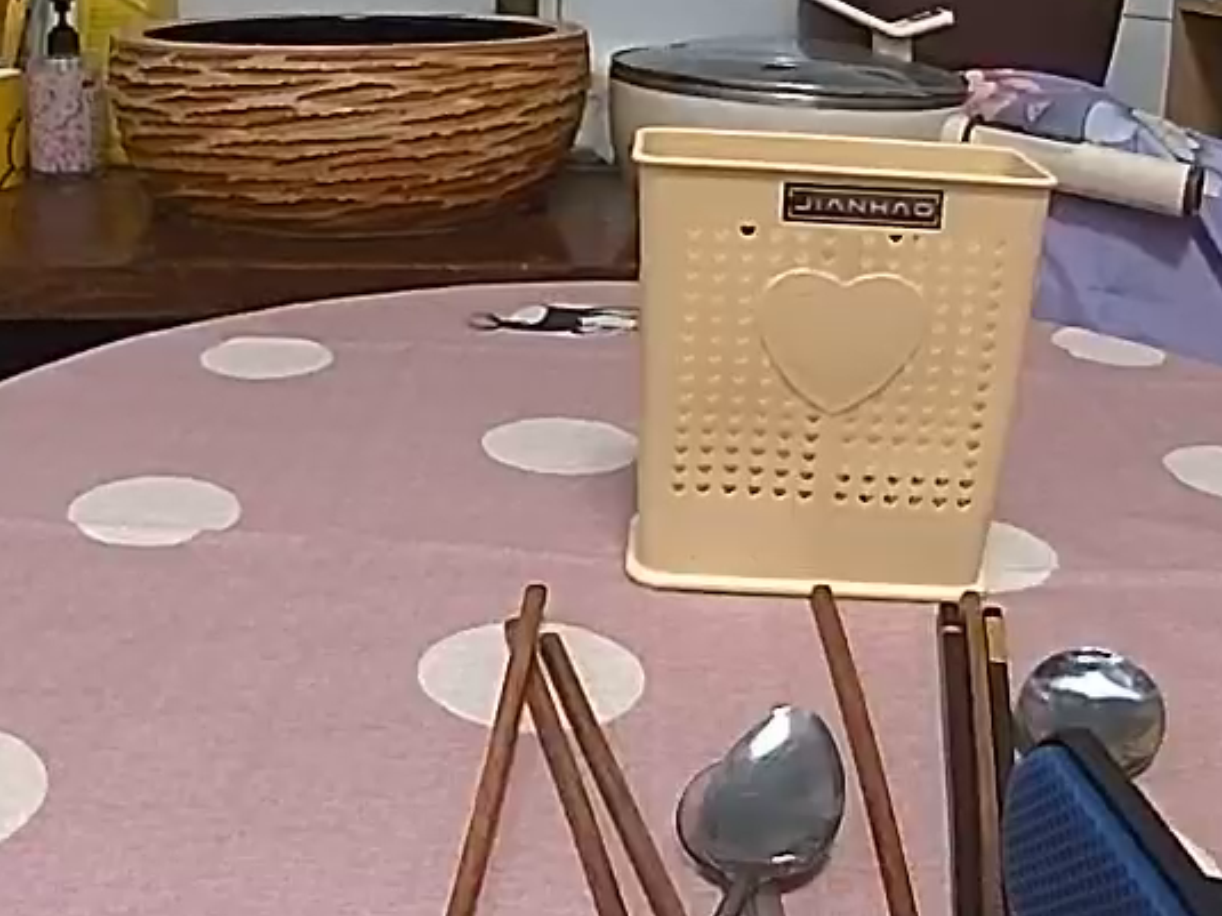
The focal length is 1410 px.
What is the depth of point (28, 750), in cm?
38.6
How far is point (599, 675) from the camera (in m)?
0.43
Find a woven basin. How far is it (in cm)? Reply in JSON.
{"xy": [302, 124], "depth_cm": 95.7}
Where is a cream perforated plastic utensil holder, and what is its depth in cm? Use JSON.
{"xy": [834, 300], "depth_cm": 45.0}
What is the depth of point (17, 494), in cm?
56.5
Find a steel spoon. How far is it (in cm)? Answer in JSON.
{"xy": [770, 805], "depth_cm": 33.1}
